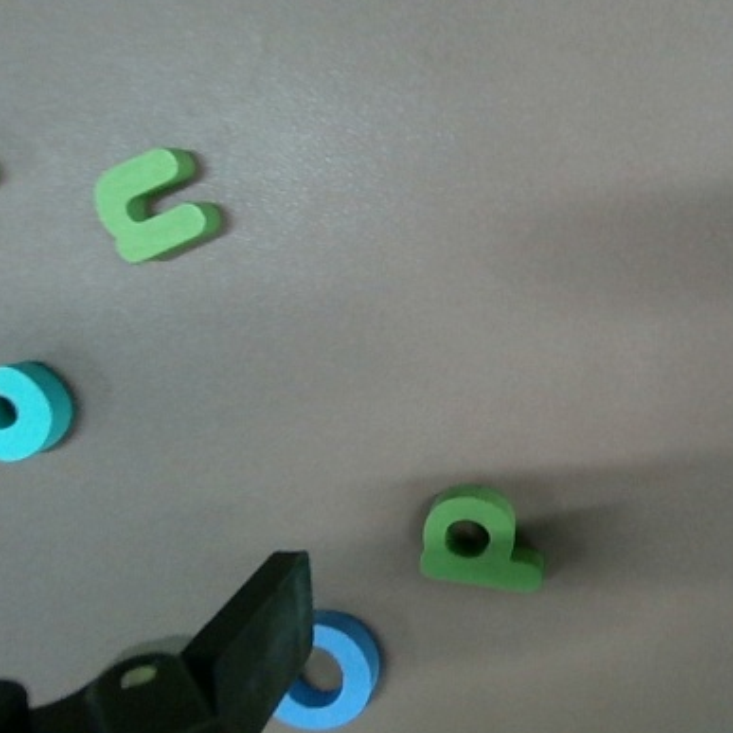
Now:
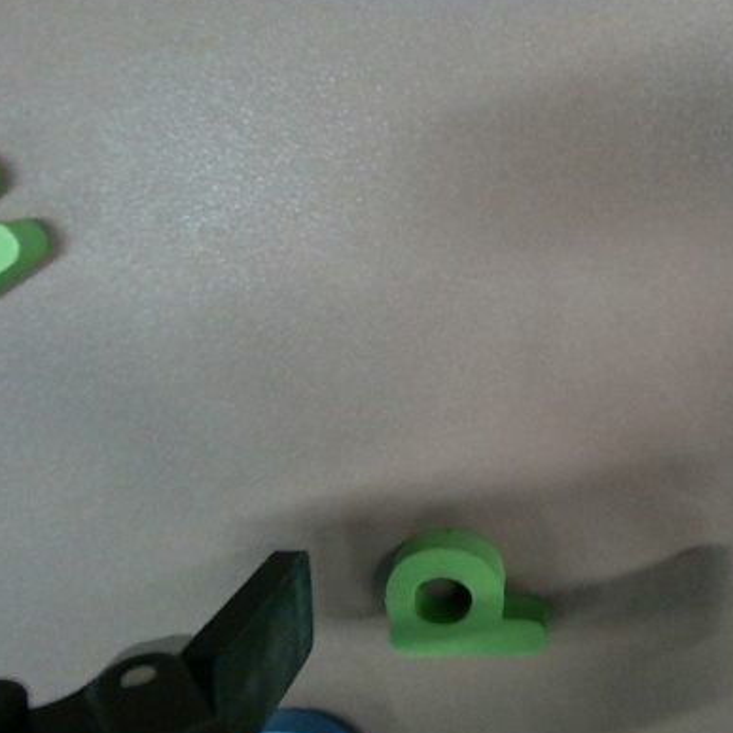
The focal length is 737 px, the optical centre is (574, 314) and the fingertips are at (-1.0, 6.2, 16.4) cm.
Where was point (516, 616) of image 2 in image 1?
[520, 560]
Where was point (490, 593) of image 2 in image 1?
[504, 537]
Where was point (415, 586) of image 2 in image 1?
[448, 523]
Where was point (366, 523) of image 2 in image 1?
[417, 471]
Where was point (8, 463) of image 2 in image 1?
[153, 383]
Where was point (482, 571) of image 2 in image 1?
[500, 519]
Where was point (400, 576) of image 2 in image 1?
[437, 514]
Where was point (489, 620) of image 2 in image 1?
[499, 559]
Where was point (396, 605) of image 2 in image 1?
[431, 536]
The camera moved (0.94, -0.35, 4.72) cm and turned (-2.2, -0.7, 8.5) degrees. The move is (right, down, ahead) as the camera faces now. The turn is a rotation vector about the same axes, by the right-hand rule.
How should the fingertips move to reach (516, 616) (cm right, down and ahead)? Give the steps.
In image 1: (520, 560)
Lens distortion: small
Corrected for the turn = (520, 560) rotated by (2.2, 0.7, -8.5) degrees = (564, 533)
Parallax in y = 533 - 616 = -83 px
Pixels from centre = 533 - 314 = 219 px
Depth = (focal length × move down - pixels from centre × move ahead) / parallax = (737 × (-0.35) - 219 × 4.72) / (-83) = (-257.95 - 1033.68) / (-83) = -1291.63 / (-83) = 15.6 cm
Right of the camera = (x - centre x) × depth / focal length = (516 - 574) × 15.6 / 737 = -1.2 cm
Down from the camera = (y - centre y) × depth / focal length = (616 - 314) × 15.6 / 737 = 6.4 cm
From the fingertips = (right, down, depth) - fingertips = (-1.2, 6.4, 15.6) - (-1.0, 6.2, 16.4) = (-0.2, 0.2, -0.8) cm
Between the fingers? yes
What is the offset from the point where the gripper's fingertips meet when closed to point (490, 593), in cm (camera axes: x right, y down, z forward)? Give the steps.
In image 1: (504, 537)
Lens distortion: small
Corrected for the turn = (504, 537) rotated by (2.2, 0.7, -8.5) degrees = (545, 513)
Parallax in y = 513 - 593 = -80 px
Pixels from centre = 513 - 314 = 199 px
Depth = (focal length × move down - pixels from centre × move ahead) / parallax = (737 × (-0.35) - 199 × 4.72) / (-80) = (-257.95 - 939.28) / (-80) = -1197.23 / (-80) = 15.0 cm
Right of the camera = (x - centre x) × depth / focal length = (490 - 574) × 15.0 / 737 = -1.7 cm
Down from the camera = (y - centre y) × depth / focal length = (593 - 314) × 15.0 / 737 = 5.7 cm
From the fingertips = (right, down, depth) - fingertips = (-1.7, 5.7, 15.0) - (-1.0, 6.2, 16.4) = (-0.7, -0.5, -1.4) cm
Between the fingers? yes
